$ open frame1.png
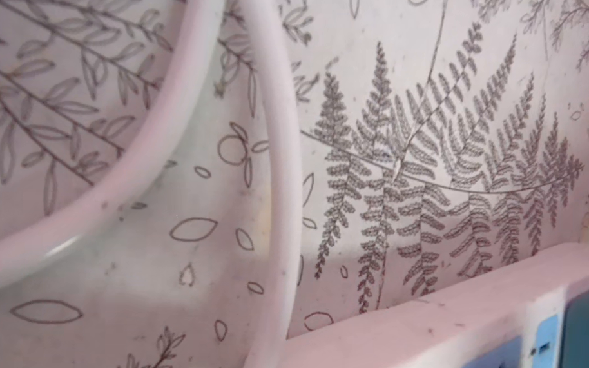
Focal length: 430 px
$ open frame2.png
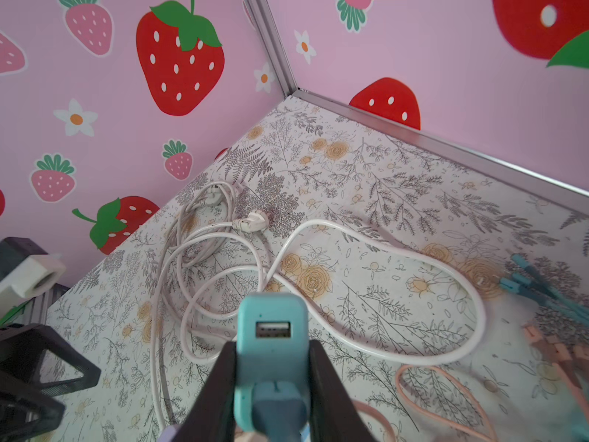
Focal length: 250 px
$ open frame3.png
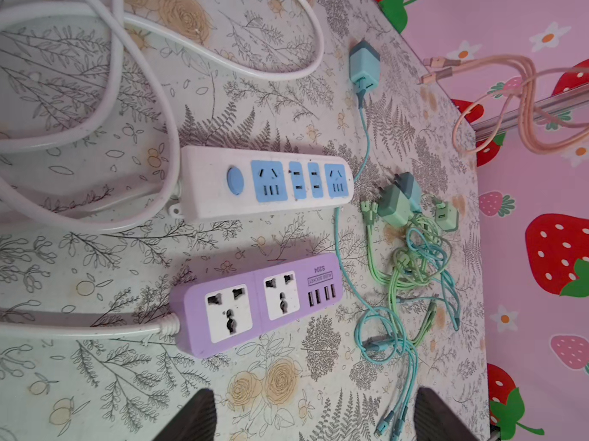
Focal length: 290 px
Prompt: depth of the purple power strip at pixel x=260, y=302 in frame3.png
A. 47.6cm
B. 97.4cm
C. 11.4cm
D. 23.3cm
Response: D.

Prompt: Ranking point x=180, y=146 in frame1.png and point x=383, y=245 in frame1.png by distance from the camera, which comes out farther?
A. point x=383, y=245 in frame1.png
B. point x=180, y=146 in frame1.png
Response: A.

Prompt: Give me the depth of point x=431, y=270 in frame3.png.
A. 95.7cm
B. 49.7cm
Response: B.

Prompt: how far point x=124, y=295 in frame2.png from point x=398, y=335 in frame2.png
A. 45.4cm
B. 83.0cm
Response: A.

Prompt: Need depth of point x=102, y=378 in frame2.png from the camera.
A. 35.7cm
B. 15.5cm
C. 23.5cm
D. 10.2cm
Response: A.

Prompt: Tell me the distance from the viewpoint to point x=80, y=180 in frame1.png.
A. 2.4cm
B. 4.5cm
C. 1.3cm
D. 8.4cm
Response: D.

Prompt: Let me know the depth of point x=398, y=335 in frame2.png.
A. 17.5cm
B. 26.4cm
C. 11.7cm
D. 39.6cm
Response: B.

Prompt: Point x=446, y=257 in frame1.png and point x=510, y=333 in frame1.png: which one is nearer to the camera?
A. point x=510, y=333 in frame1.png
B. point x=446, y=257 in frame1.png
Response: A.

